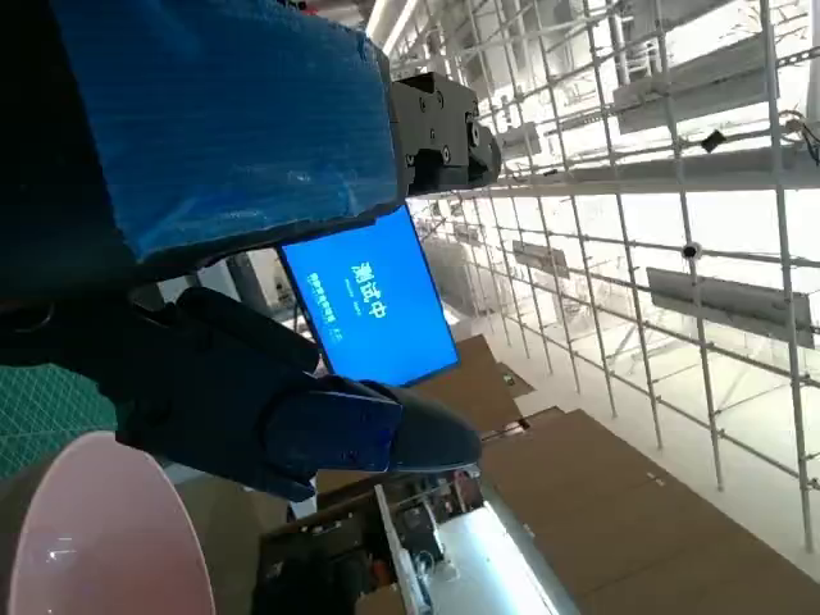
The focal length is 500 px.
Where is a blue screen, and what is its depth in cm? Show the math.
Location: (372, 308)
Endpoints: (312, 326), (434, 284)
Apparent size = √((434 − 312)² + (326 − 284)²) = 129 px
Actual size ≈ 32.1 cm
Depth = focal length × actual size ÷ apparent size = 500 × 32.1 ÷ 129 = 124.4 cm
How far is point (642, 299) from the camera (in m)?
4.029
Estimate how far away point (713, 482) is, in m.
3.295
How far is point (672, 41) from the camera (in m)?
2.946
